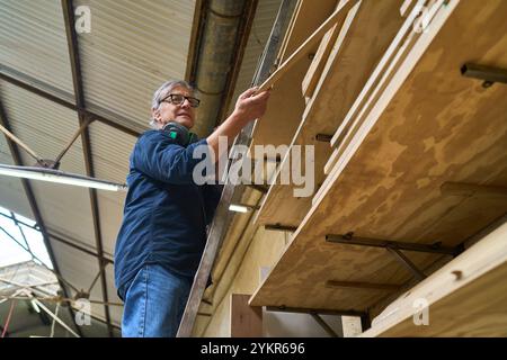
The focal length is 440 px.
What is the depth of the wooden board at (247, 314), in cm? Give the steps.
Opposite edges: (246, 294), (246, 337)
Actual size ≈ 18.7 cm
Size in pixels = 337 − 294 = 43 px
Depth = focal length × actual size ÷ size in pixels = 440 × 18.7 ÷ 43 = 191.3 cm
